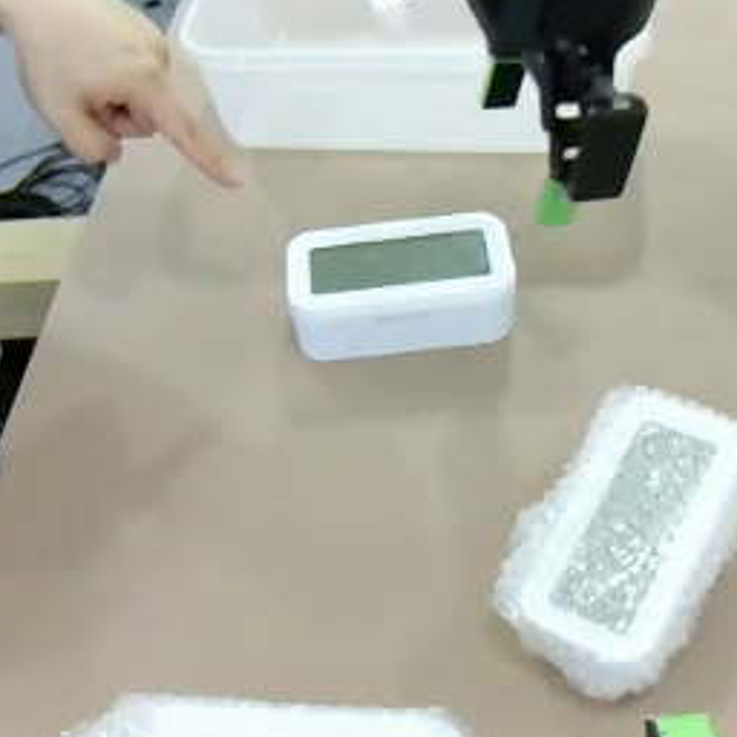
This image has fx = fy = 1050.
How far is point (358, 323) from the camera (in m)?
0.613
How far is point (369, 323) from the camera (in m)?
0.614
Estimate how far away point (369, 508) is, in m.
0.577
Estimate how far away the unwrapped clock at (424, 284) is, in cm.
61.5
